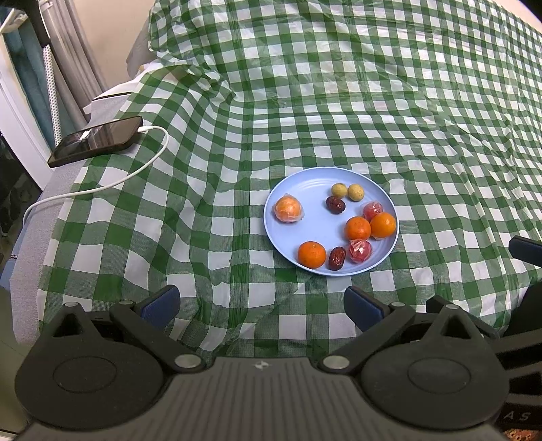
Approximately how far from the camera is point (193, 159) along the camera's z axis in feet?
1.315

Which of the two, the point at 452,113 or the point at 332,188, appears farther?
the point at 452,113

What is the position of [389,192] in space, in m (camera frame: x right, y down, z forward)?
(0.214, -0.057, 0.386)

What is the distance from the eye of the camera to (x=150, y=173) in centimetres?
30.8

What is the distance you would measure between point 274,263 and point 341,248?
0.090 metres

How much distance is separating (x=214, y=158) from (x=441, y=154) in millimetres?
473

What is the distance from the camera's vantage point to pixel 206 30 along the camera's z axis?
0.472 metres

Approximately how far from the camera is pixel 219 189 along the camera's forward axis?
1.338ft

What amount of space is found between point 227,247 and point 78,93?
0.790 m

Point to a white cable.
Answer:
(125,178)

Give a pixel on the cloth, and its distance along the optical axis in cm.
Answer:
[339, 102], 54.9 cm

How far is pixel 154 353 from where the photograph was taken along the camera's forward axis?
60mm

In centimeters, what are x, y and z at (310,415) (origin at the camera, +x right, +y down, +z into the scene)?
(1.0, 3.9, 4.1)

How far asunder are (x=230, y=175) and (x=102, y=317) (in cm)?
37.6

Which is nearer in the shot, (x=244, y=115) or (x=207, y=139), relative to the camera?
(x=207, y=139)

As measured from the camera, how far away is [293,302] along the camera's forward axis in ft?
0.974

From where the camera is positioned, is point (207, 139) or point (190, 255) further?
point (207, 139)

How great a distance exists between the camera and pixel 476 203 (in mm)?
339

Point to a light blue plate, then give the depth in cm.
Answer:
[305, 182], 40.3 cm

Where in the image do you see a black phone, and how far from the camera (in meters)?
[96,141], 0.284 meters

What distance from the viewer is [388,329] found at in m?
0.073
